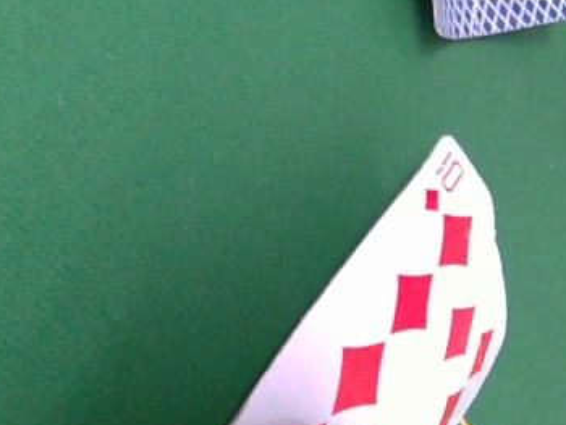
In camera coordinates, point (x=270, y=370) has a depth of 10 cm.
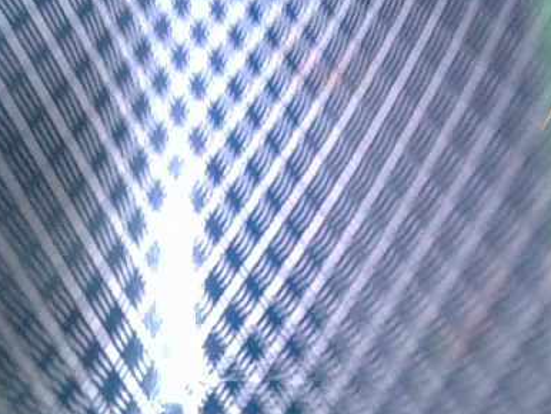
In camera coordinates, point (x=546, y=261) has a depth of 26 cm.
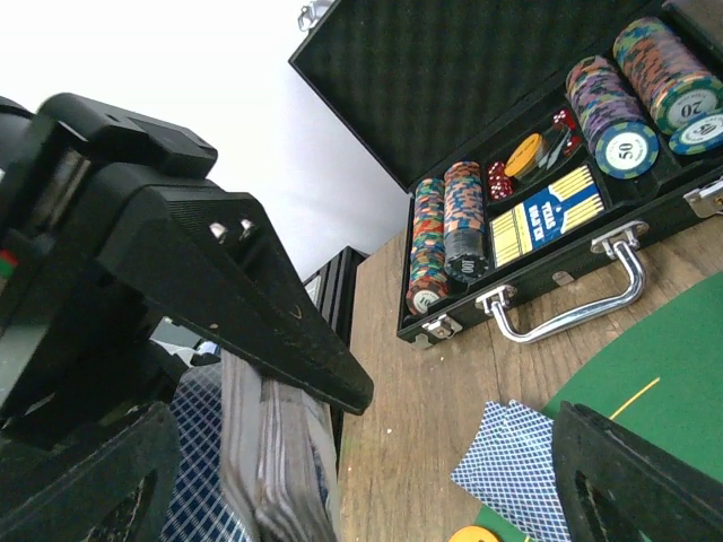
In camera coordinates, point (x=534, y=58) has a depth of 42 cm.
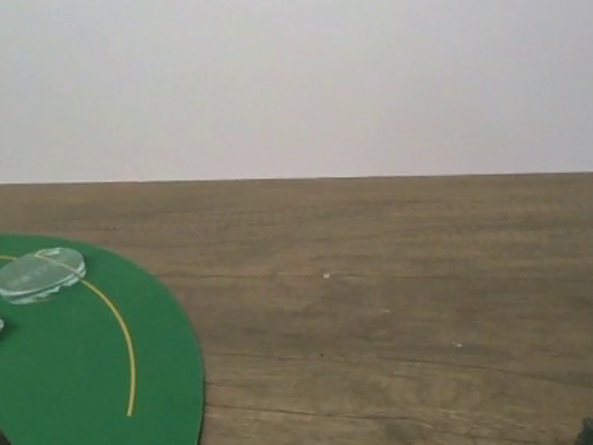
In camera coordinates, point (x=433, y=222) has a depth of 45 cm.
